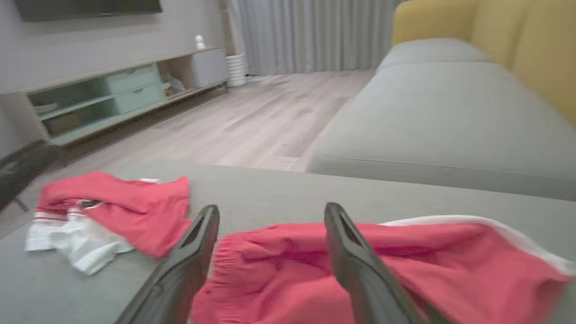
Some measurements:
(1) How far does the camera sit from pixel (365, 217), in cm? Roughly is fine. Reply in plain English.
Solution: 33 centimeters.
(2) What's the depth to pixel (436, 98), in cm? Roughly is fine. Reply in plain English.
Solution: The camera is 77 centimeters from pixel (436, 98).
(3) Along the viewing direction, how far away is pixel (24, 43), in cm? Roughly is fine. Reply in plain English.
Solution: 162 centimeters, roughly.
